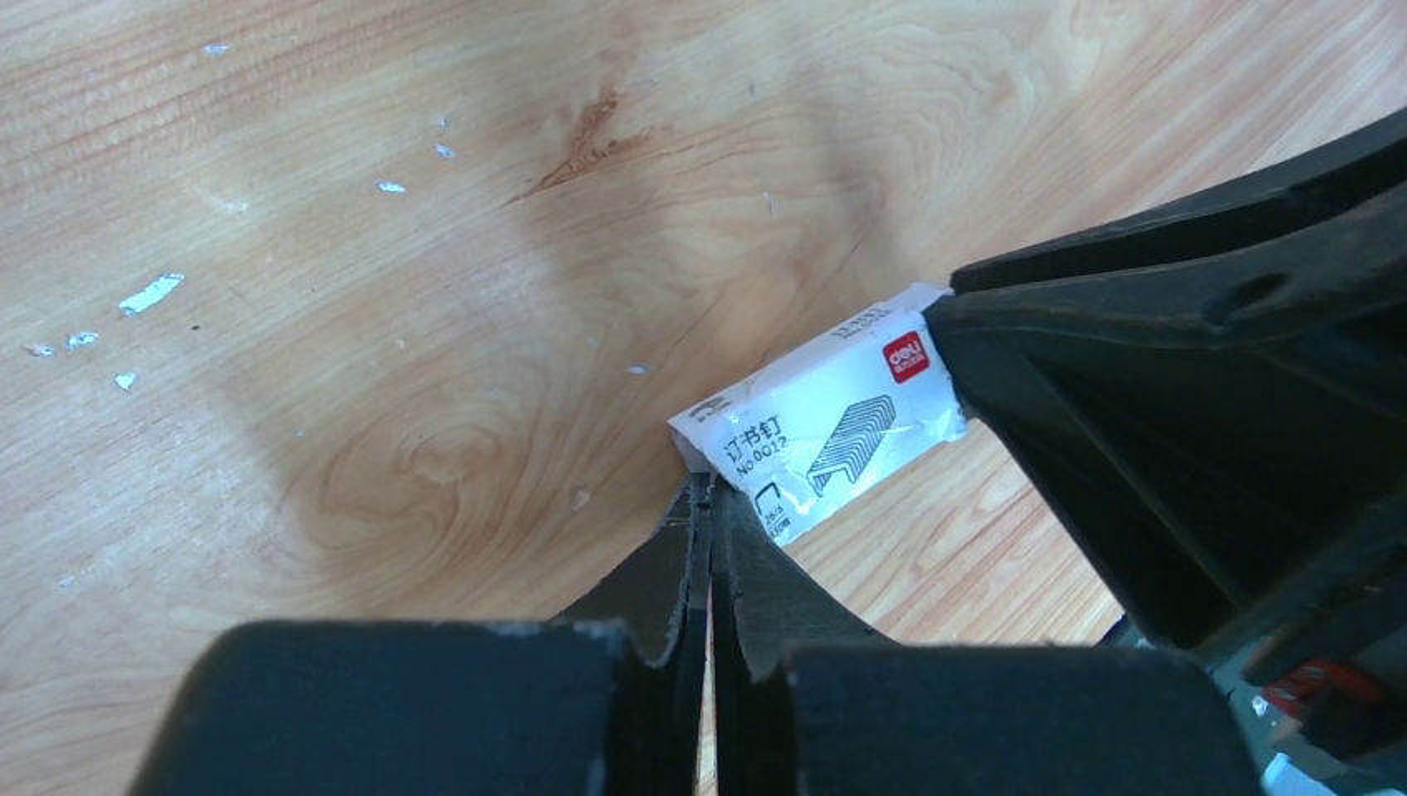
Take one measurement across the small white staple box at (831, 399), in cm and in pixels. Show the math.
True size: about 3.2 cm
Edge pixels: (802, 346), (878, 482)
Size in pixels = sqrt((878 - 802)^2 + (482 - 346)^2) = 156 px
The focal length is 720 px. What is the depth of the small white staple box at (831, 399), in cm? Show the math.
Depth = focal length * true size / size in pixels = 720 * 3.2 / 156 = 14.8 cm
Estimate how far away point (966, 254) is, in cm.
18.1
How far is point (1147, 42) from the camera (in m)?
0.205
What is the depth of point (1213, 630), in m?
0.113
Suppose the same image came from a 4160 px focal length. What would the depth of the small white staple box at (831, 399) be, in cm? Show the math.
Depth = focal length * true size / size in pixels = 4160 * 3.2 / 156 = 85.3 cm
